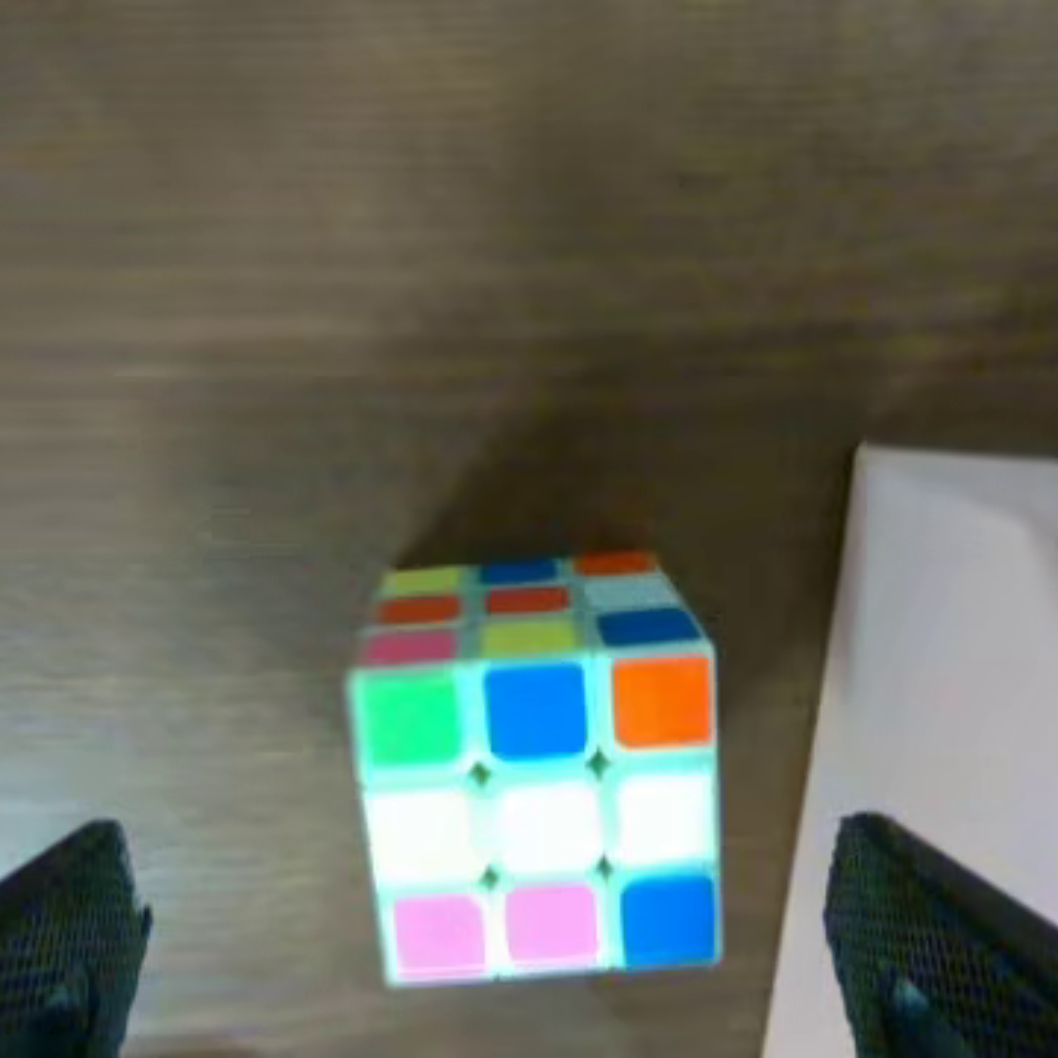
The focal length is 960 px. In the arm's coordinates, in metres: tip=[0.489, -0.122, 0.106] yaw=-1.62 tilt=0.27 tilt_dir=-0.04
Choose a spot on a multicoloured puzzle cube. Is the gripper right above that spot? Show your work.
Multicoloured puzzle cube: pixel (533, 709)
Where the gripper would land: (489, 681)
Error right in the image ≈ 0.006 m
Error up in the image ≈ -0.005 m
Image right, in the arm's axes = (cos(yaw), sin(yaw)) = (cos(-1.62), sin(-1.62)) = (-0.049, -0.999)
Image up, in the arm's axes = (-sin(yaw), cos(yaw)) = (0.999, -0.049)
Move = error right * image right + error up * image up = 0.006 * (-0.049, -0.999) + (-0.005) * (0.999, -0.049) = (-0.005, -0.006) m
Target = tip + move = (0.489, -0.122) + (-0.005, -0.006) = (0.484, -0.128) m
Length of the move = sqrt((-0.005)^2 + (-0.006)^2) = 0.008 m
Lined up (within 0.02 m)? 0.008 < 0.02, so yes
